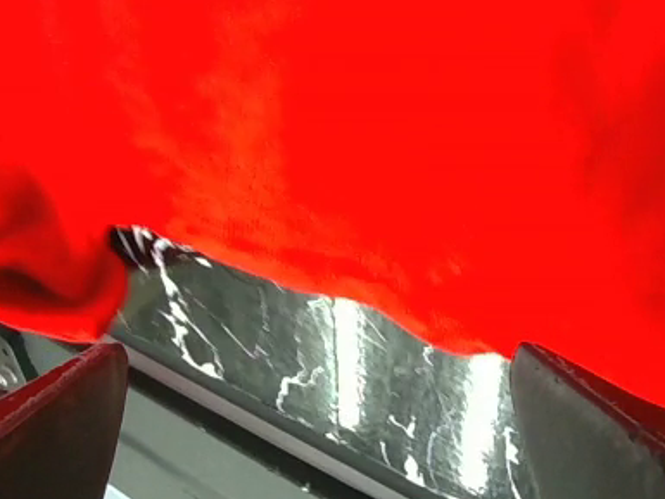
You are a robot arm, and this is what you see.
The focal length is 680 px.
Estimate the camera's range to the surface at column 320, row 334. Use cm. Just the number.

23.1

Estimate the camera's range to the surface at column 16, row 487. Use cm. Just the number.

9.5

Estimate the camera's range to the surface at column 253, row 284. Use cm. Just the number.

24.0

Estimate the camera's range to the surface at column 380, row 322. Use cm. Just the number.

21.1

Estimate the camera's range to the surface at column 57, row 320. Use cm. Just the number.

31.0

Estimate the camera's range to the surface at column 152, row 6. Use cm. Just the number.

19.4

